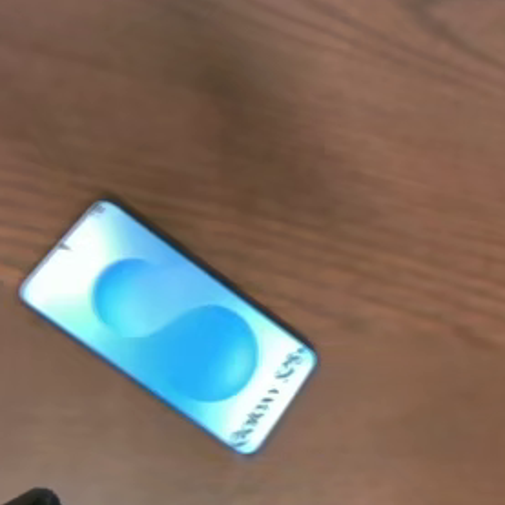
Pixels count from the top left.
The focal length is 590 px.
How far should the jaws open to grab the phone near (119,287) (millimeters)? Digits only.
75
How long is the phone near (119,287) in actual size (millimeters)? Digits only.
155
